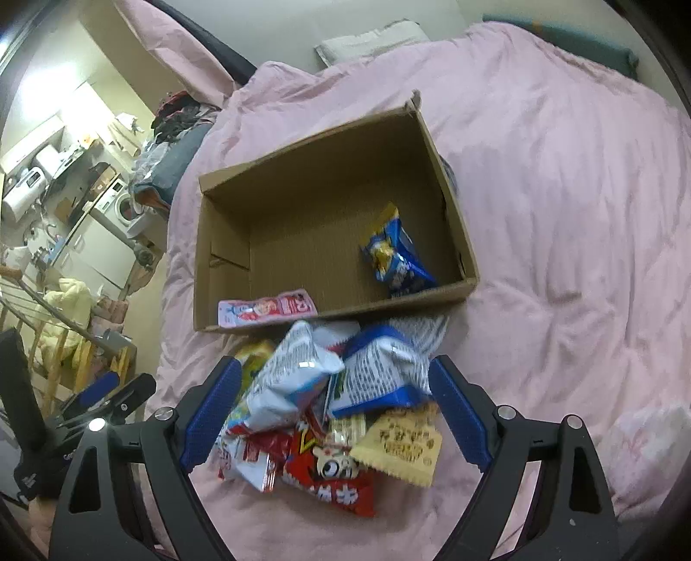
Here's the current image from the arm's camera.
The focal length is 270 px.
**Question:** Relative to the camera, is the open cardboard box near (225, 241) farther off than the spot at (446, 348)? Reply YES or NO.
**Answer:** YES

**Question:** Is distance camera to the flat pink packet near (265, 309) smaller than 66 centimeters? Reply YES or NO.
**Answer:** YES

**Question:** Does the spot at (527, 320) lie beyond 30 centimeters of the camera? Reply YES or NO.
**Answer:** NO

**Question:** How far is the spot at (366, 157) from me, looking through this camera, in cm?
**Answer:** Maybe 27.8 centimeters.

**Question:** please estimate depth for the blue-and-yellow snack bag near (395, 258)
I need it in cm.
**Answer:** Approximately 23.5 centimeters.

